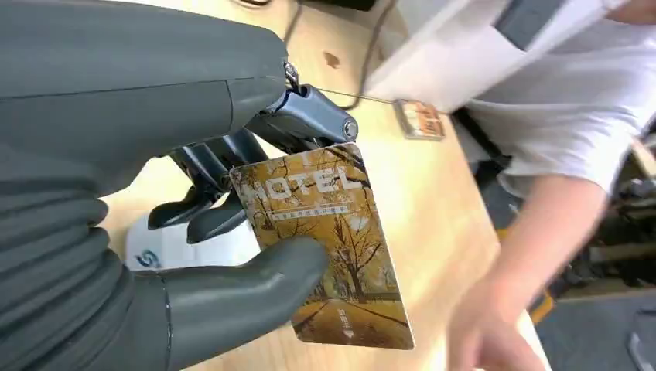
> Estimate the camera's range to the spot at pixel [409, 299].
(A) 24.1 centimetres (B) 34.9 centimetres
B
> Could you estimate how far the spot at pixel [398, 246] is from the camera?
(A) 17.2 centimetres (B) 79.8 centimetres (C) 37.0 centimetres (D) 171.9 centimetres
C
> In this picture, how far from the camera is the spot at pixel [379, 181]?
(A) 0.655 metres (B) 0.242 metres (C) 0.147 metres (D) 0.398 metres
D
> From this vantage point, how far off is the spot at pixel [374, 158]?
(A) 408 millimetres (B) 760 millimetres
A
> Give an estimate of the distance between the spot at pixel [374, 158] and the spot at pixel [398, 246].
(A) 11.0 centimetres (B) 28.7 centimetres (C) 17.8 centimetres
A
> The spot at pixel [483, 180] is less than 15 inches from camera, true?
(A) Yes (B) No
B
